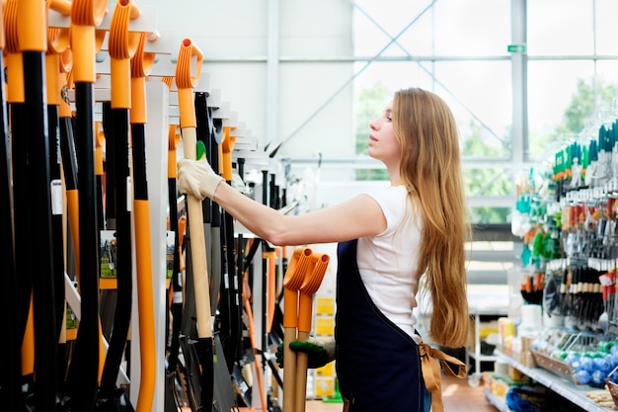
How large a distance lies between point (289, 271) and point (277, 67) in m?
8.62

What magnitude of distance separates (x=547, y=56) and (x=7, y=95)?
10273 mm

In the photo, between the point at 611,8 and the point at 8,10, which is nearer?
the point at 8,10

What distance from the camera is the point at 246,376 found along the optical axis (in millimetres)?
4777

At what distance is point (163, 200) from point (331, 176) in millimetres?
9008

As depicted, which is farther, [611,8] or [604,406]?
[611,8]

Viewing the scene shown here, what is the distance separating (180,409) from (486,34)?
31.4 feet

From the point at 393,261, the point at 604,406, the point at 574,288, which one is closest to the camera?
the point at 393,261

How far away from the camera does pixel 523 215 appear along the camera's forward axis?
22.9ft

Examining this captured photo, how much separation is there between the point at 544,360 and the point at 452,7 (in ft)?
22.5

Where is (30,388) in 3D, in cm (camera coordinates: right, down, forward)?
(-49, 32, 139)

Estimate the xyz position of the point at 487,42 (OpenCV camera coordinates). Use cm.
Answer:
(244, -223, 1091)

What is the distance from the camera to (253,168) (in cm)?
371

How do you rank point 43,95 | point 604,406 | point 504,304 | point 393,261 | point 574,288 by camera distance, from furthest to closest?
point 504,304 > point 574,288 > point 604,406 > point 393,261 > point 43,95

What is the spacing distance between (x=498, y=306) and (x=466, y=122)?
2691 mm

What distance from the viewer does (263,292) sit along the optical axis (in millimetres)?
3916

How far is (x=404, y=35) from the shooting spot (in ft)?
36.0

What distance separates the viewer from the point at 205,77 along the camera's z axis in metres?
2.21

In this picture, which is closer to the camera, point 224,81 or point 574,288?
point 574,288

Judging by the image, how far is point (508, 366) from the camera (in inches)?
280

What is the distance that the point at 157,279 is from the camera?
1693mm

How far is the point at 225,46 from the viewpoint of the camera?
1091cm

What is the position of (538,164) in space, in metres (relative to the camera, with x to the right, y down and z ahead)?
(2.01, -0.36, 6.98)
